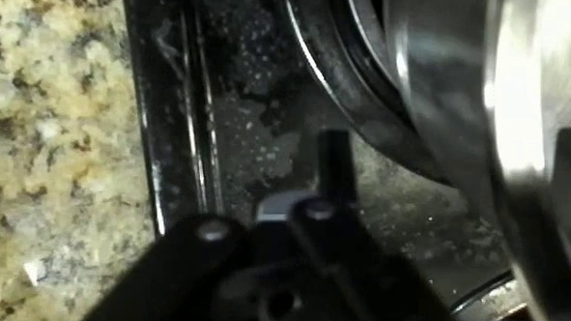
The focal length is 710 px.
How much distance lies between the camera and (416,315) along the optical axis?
9.2 centimetres

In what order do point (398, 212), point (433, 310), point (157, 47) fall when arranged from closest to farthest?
point (433, 310)
point (157, 47)
point (398, 212)

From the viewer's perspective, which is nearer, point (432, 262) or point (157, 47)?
point (157, 47)

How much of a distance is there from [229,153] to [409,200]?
0.226 ft

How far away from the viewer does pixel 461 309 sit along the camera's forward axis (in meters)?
0.274

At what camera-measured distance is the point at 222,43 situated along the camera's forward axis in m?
0.235

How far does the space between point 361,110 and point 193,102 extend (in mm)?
58

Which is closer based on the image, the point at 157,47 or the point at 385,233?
the point at 157,47

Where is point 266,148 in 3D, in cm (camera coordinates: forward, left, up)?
(24.8, 0.6, 0.4)

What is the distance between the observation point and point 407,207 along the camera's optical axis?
0.262 metres

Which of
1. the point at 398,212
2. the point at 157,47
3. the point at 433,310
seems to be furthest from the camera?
the point at 398,212

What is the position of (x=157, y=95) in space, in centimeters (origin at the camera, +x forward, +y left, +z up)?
(23.1, 4.1, 2.1)

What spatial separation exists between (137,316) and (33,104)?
209 millimetres

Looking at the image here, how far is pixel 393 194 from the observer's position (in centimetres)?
26.0

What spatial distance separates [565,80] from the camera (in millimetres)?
244

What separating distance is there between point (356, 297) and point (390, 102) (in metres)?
0.155

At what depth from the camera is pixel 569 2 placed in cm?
23.8

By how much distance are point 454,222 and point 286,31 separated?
97 millimetres

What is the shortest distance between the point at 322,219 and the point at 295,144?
0.126 meters

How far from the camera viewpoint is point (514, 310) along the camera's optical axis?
0.900ft

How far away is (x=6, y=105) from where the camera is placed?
0.942ft

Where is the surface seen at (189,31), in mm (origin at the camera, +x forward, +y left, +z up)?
(228, 31, 42)

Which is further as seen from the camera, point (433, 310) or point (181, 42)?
point (181, 42)
